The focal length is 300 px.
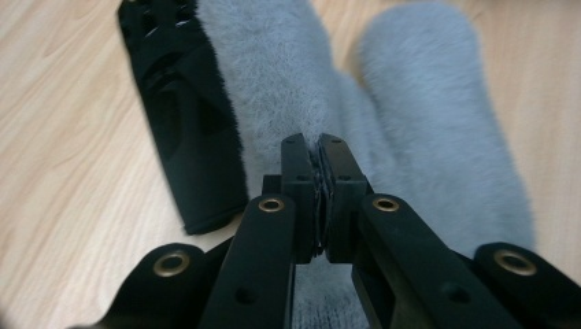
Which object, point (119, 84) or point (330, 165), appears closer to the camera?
point (330, 165)

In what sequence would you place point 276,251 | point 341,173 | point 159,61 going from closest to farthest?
point 276,251, point 341,173, point 159,61

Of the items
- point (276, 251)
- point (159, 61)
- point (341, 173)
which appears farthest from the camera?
point (159, 61)

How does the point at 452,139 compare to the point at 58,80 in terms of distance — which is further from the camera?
the point at 58,80

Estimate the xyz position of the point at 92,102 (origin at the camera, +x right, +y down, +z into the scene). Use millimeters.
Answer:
(-142, -45, 211)

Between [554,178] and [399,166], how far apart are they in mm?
103

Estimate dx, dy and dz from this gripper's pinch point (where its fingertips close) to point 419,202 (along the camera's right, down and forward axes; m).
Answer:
(0.067, 0.020, 0.065)

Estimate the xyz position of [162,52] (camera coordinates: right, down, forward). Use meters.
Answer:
(-0.089, -0.077, 0.205)

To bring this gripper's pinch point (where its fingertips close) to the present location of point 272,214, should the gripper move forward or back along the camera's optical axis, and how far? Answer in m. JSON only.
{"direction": "back", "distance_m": 0.039}

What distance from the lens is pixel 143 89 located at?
203 mm

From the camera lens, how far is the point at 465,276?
53 mm

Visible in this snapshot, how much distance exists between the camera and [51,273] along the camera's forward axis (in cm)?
17.6

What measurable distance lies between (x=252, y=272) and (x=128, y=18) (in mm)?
237

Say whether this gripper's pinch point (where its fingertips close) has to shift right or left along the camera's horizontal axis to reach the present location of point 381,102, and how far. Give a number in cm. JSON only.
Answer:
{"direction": "right", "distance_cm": 4.9}

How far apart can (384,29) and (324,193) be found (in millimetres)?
153

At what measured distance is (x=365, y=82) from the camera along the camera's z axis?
202 mm

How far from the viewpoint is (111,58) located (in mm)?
223

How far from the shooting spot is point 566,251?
0.578ft

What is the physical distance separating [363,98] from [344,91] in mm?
14

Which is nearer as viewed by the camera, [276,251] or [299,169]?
[276,251]

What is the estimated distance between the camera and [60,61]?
222 mm

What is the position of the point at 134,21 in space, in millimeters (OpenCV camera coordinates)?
(-114, -105, 216)

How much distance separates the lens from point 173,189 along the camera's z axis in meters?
0.174

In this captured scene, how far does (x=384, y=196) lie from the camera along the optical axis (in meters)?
0.080

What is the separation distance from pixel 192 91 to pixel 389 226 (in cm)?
16.5

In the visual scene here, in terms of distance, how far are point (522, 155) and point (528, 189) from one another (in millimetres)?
23

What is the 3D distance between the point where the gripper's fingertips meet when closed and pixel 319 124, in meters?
0.025
